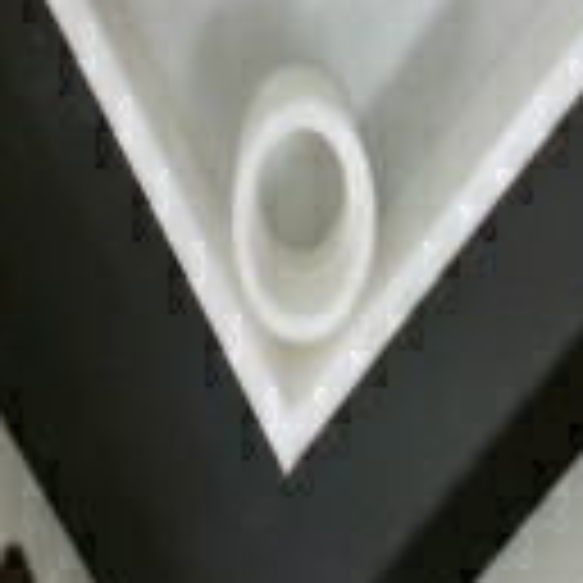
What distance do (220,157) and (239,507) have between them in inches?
2.29

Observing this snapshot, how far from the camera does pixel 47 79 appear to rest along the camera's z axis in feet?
0.574

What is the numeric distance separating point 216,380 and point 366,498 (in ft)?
0.152

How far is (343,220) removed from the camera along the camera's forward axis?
166 mm

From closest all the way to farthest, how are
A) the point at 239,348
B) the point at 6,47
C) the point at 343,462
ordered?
the point at 239,348 → the point at 6,47 → the point at 343,462

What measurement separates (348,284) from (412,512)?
6.5cm

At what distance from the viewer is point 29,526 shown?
181mm

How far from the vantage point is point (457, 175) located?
156 millimetres

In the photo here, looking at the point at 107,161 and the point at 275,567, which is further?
the point at 275,567

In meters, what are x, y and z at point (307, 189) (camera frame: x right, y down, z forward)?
(0.004, -0.014, 0.174)

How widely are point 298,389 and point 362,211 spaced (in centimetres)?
2.6

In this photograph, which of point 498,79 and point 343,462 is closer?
point 498,79

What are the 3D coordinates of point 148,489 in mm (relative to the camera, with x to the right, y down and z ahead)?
(-39, 30, 198)

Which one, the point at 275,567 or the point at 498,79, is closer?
the point at 498,79

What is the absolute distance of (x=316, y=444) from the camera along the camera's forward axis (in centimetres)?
19.8

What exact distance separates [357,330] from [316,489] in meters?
0.053

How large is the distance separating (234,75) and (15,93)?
5.4cm

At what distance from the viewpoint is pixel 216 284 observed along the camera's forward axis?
14.9cm

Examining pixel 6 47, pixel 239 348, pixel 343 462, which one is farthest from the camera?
pixel 343 462

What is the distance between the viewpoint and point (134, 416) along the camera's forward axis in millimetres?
194

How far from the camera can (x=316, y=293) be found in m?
0.159

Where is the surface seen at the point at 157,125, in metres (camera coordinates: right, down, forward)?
(-0.029, -0.020, 0.152)

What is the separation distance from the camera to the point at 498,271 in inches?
7.46
